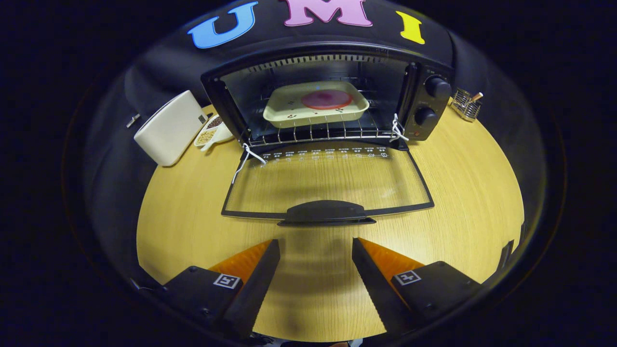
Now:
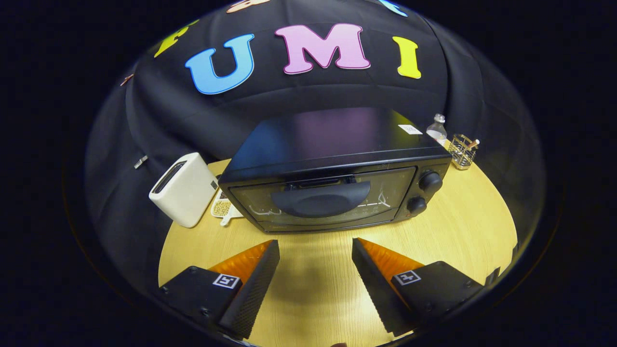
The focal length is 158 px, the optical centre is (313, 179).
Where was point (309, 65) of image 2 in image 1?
[310, 19]
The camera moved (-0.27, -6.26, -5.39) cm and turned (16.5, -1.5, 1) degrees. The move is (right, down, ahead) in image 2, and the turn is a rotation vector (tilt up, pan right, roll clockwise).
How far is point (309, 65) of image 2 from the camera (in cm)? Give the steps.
In image 1: (310, 19)
Lens distortion: too large to triangulate
Depth by eye ≈ 50.0 cm
